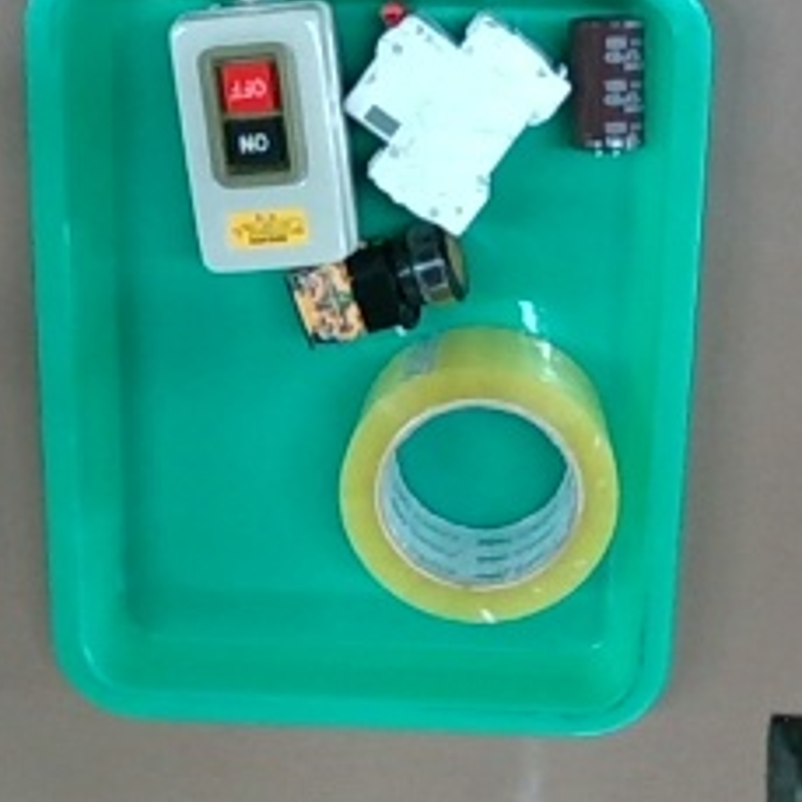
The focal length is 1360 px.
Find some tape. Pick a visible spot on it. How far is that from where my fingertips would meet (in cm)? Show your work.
Where the fingertips would meet: at (374, 745), depth ≈ 16.4 cm
Tape: at (453, 569), depth ≈ 55.7 cm
Forward = object depth - fingertip depth = 55.7 - 16.4 = 39.3 cm
Right of the fingertips ≈ 0.8 cm
Down from the fingertips ≈ 7.6 cm
Straight-line distance = √(forward² + right² + down²) = √(39.3² + 0.8² + 7.6²) = 40.0 cm
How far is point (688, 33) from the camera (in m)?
0.51
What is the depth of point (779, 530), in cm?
59.1
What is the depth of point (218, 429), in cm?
58.5
